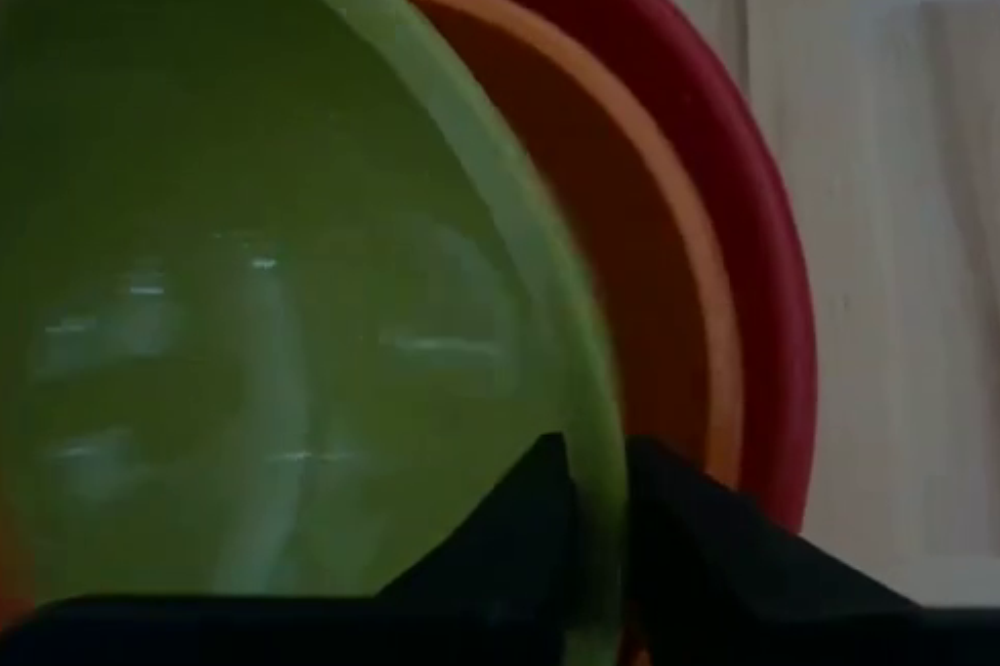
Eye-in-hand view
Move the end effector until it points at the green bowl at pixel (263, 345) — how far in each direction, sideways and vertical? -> Aligning the claw with the green bowl at pixel (263, 345) in the gripper frame takes 2.8 inches to the left and 0.1 inches up.
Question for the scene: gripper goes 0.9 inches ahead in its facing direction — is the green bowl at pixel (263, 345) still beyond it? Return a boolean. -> True
